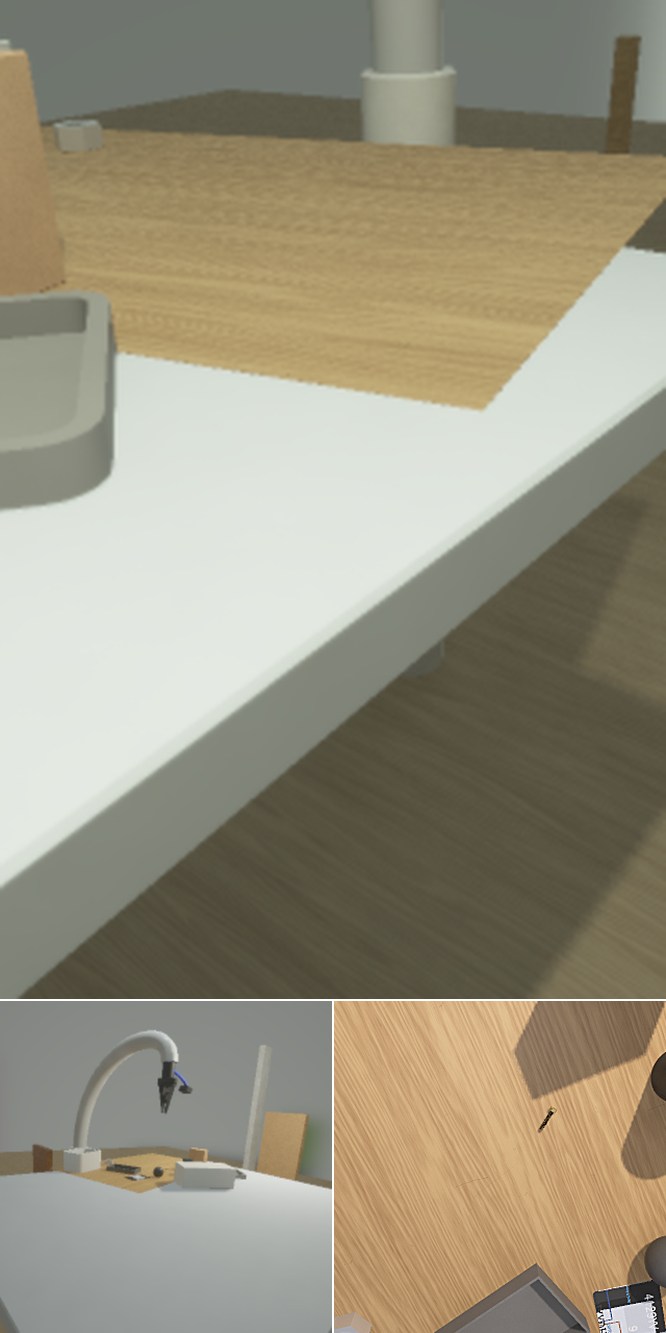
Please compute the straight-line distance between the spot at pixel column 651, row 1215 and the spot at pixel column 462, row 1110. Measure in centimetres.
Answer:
16.8 centimetres
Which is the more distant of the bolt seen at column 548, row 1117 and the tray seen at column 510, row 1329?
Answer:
The tray
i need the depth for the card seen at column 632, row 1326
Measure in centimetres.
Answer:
41.0 centimetres
